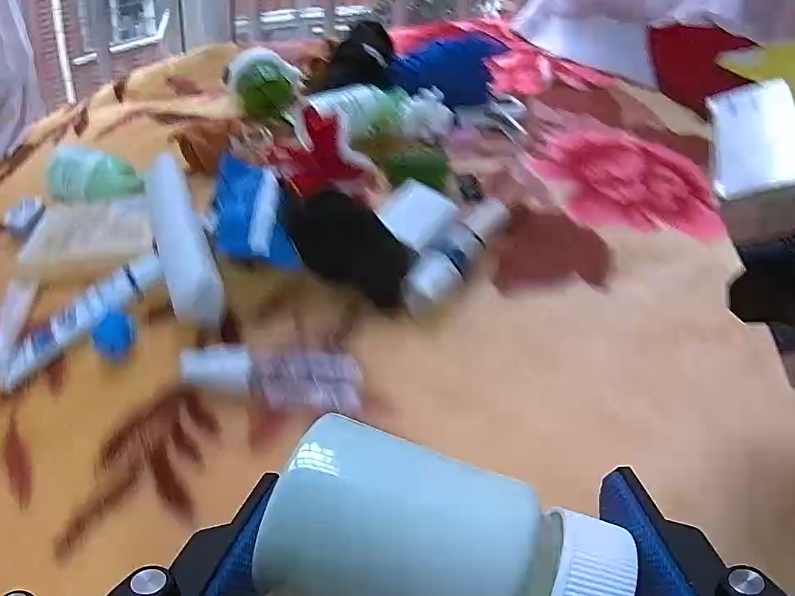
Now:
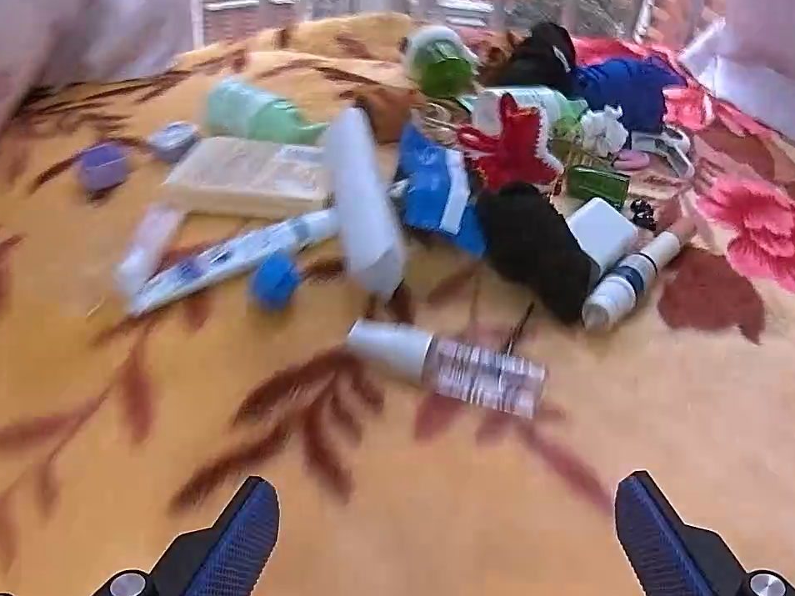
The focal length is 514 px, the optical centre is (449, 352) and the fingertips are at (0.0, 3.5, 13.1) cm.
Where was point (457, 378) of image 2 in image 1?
[282, 388]
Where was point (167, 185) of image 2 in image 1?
[20, 262]
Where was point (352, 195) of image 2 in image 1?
[169, 237]
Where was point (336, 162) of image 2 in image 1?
[155, 209]
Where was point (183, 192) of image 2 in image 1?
[34, 266]
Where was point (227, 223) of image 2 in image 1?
[72, 287]
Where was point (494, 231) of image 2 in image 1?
[303, 240]
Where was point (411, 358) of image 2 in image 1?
[237, 378]
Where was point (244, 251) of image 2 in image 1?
[87, 309]
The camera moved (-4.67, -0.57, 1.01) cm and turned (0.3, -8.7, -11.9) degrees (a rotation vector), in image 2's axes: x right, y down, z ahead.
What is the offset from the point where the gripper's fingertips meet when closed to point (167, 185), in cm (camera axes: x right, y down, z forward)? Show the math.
Match in image 1: (20, 262)
Lens distortion: too large to triangulate
Estimated depth ≈ 26.4 cm
Right of the camera ≈ -17.0 cm
Down from the camera ≈ -10.1 cm
From the fingertips = (right, down, depth) - fingertips = (-17.0, -10.1, 26.4) - (0.0, 3.5, 13.1) = (-17.0, -13.6, 13.3) cm
Between the fingers? no
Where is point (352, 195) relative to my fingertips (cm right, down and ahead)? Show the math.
Match in image 1: (169, 237)
Lens distortion: too large to triangulate
Estimated depth ≈ 25.5 cm
Right of the camera ≈ -5.1 cm
Down from the camera ≈ -8.2 cm
From the fingertips = (right, down, depth) - fingertips = (-5.1, -8.2, 25.5) - (0.0, 3.5, 13.1) = (-5.1, -11.7, 12.4) cm
Between the fingers? no
